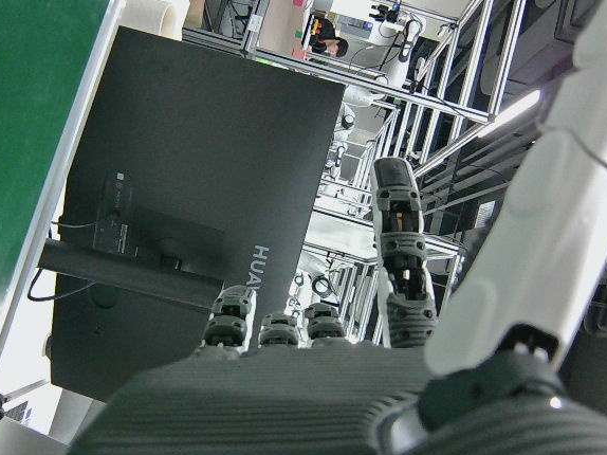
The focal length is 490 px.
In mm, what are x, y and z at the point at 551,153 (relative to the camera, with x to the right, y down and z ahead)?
(39, -12, 78)

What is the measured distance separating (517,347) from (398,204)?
12.7cm

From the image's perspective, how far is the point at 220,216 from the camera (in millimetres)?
617

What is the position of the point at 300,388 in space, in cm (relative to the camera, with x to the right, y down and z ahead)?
(-0.1, 3.0, 9.1)

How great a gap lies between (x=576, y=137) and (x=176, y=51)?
1.852ft

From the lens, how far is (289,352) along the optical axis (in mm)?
106

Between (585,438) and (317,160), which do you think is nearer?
(585,438)

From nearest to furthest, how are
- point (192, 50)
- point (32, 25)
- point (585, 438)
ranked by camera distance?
point (585, 438) → point (32, 25) → point (192, 50)

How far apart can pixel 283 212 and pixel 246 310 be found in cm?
40.8

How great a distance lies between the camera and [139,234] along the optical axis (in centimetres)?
63.4

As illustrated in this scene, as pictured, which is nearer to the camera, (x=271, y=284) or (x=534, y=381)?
(x=534, y=381)

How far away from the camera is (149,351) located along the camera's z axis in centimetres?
68.6

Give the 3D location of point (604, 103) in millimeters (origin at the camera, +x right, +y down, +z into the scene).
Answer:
(46, -19, 76)

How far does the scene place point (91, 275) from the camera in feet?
1.813

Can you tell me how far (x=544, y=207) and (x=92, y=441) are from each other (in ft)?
0.272

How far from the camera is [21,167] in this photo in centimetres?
20.3

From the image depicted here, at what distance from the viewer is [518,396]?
0.228ft

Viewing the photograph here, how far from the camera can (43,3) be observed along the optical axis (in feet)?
0.611

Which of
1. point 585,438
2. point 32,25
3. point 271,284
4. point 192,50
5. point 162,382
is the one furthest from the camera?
point 271,284

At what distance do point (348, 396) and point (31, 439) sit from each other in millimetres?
821

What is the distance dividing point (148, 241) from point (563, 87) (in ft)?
1.991

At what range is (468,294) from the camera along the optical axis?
0.267 ft
